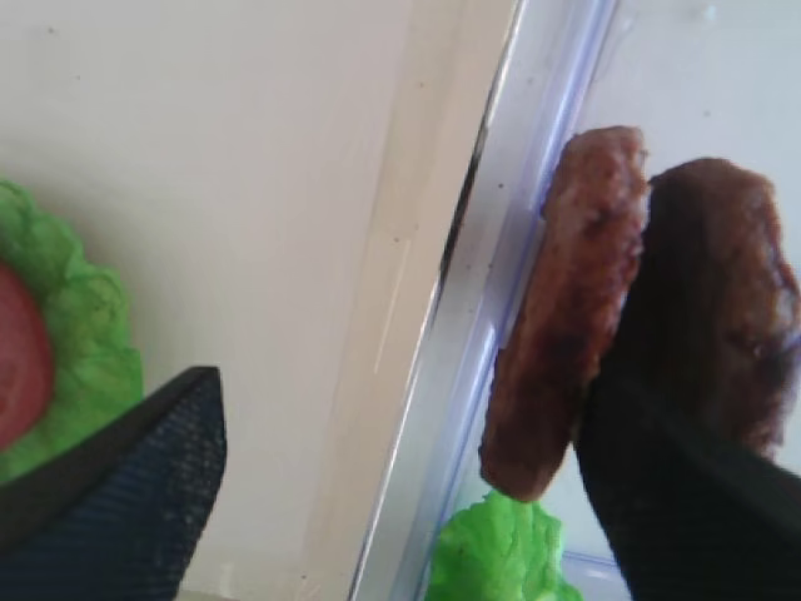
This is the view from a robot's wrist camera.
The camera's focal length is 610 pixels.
Prompt: Moving forward 4cm along where it's aimed, does the hand stay short of the tomato slice?
Response: yes

Prompt: Compared with the jaws, is the patty at [588, 262] on the left or the right?
Response: For the patty at [588, 262], it's right.

Prompt: Sideways distance, fingertips to the tomato slice?
Response: Just about 11.2cm to the left.

Prompt: If I'm looking through this camera, how far away is the patty at [588, 262]?
Response: That's 11.0cm.

Prompt: up or down in the cam view to aim at the patty at [588, 262]
Response: Up, as the camera sees it.

